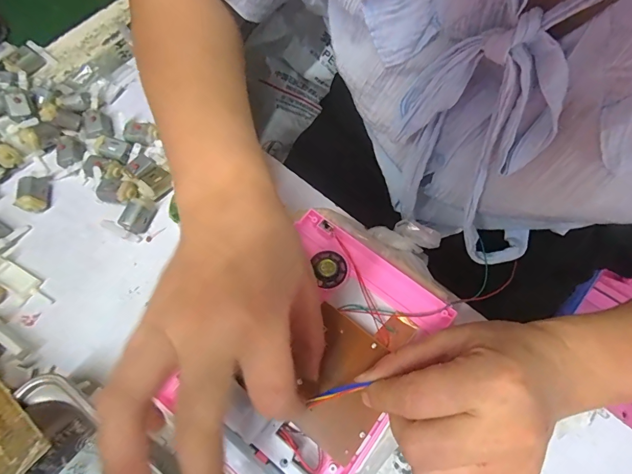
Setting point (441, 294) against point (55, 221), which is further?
point (55, 221)

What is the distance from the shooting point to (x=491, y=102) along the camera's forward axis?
226mm

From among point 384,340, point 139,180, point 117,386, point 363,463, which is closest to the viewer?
point 117,386

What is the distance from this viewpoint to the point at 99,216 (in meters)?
0.347

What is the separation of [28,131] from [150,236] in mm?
143

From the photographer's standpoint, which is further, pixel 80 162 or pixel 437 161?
pixel 80 162

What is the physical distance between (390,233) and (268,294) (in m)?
0.143

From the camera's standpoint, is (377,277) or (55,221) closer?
(377,277)

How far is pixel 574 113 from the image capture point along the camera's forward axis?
0.198 metres

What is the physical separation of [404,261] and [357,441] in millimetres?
123

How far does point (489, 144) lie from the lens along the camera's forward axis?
223mm

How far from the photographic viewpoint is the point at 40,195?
349mm

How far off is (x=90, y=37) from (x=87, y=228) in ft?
0.669

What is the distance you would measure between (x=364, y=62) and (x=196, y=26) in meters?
0.121

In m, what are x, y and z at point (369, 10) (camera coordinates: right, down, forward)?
(0.033, -0.138, 0.230)

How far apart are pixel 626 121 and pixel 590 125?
18 millimetres

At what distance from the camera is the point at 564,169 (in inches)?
8.71

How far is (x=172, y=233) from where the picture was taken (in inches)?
13.43

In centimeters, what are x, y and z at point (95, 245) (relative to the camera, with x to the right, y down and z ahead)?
(-18.2, 0.7, 34.0)

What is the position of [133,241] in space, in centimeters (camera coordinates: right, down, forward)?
(-15.1, 0.4, 33.7)

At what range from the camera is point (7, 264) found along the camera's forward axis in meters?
0.334

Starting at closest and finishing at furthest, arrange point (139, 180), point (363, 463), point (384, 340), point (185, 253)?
1. point (185, 253)
2. point (363, 463)
3. point (384, 340)
4. point (139, 180)

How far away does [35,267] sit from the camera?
33.5 centimetres
